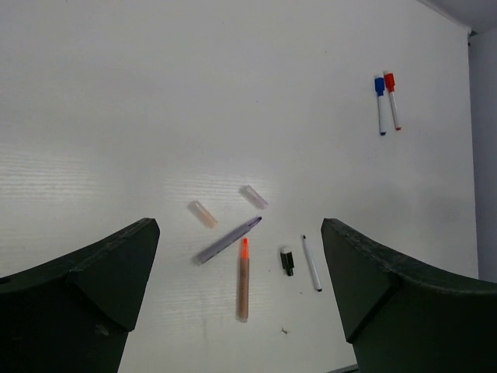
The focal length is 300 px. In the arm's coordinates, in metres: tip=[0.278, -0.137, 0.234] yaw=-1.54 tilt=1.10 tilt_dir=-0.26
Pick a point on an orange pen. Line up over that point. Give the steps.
Orange pen: at (245, 254)
Where the gripper would land: (151, 228)
Offset right in the image ≈ 0.120 m
Offset up in the image ≈ -0.033 m
Image right, in the arm's axes = (cos(yaw), sin(yaw)) = (cos(-1.54), sin(-1.54)) = (0.031, -1.000)
Image up, in the arm's axes = (-sin(yaw), cos(yaw)) = (1.000, 0.031)
Move = offset right × image right + offset up × image up = 0.120 × (0.031, -1.000) + (-0.033) × (1.000, 0.031) = (-0.029, -0.121) m
New position = tip + move = (0.278, -0.137) + (-0.029, -0.121) = (0.249, -0.258) m
Length of the move = √((-0.029)² + (-0.121)²) = 0.124 m
Lined up already (within 0.02 m)? 0.124 ≥ 0.02, so no
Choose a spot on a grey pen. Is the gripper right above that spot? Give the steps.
Grey pen: at (235, 235)
Where the gripper would land: (151, 228)
Offset right in the image ≈ 0.106 m
Offset up in the image ≈ -0.007 m
Image right, in the arm's axes = (cos(yaw), sin(yaw)) = (cos(-1.54), sin(-1.54)) = (0.031, -1.000)
Image up, in the arm's axes = (-sin(yaw), cos(yaw)) = (1.000, 0.031)
Move = offset right × image right + offset up × image up = 0.106 × (0.031, -1.000) + (-0.007) × (1.000, 0.031) = (-0.004, -0.106) m
New position = tip + move = (0.278, -0.137) + (-0.004, -0.106) = (0.274, -0.243) m
Length of the move = √((-0.004)² + (-0.106)²) = 0.106 m
Lined up (within 0.02 m)? 0.106 ≥ 0.02, so no
